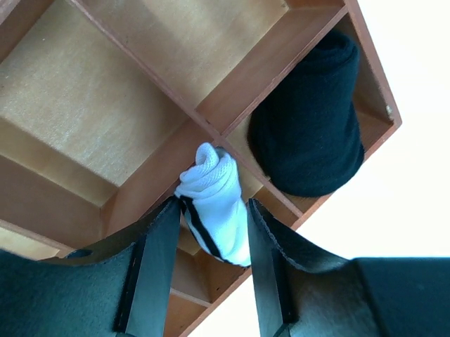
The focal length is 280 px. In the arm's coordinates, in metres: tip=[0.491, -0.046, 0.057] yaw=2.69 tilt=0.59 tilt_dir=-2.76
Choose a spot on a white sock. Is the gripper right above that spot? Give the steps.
White sock: at (209, 191)
Where the gripper would land: (213, 202)
Gap right in the image: about -0.006 m
Gap up in the image: about 0.014 m
Image right, in the arm's axes = (cos(yaw), sin(yaw)) = (cos(2.69), sin(2.69)) = (-0.900, 0.436)
Image up, in the arm's axes = (-sin(yaw), cos(yaw)) = (-0.436, -0.900)
Move = gap right * image right + gap up * image up = -0.006 * (-0.900, 0.436) + 0.014 * (-0.436, -0.900) = (-0.001, -0.015) m
Goal = tip + move = (0.491, -0.046) + (-0.001, -0.015) = (0.490, -0.061) m
Distance to move = sqrt((-0.001)^2 + (-0.015)^2) = 0.015 m
Lined up (within 0.02 m)? 0.015 < 0.02, so yes
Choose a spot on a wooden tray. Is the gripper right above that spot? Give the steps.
Wooden tray: at (107, 117)
Where the gripper would land: (213, 202)
Gap right in the image: about -0.045 m
Gap up in the image: about 0.040 m
Image right, in the arm's axes = (cos(yaw), sin(yaw)) = (cos(2.69), sin(2.69)) = (-0.900, 0.436)
Image up, in the arm's axes = (-sin(yaw), cos(yaw)) = (-0.436, -0.900)
Move = gap right * image right + gap up * image up = -0.045 * (-0.900, 0.436) + 0.040 * (-0.436, -0.900) = (0.023, -0.056) m
Goal = tip + move = (0.491, -0.046) + (0.023, -0.056) = (0.514, -0.102) m
Distance to move = sqrt(0.023^2 + (-0.056)^2) = 0.061 m
Lined up (within 0.02 m)? 0.061 >= 0.02, so no
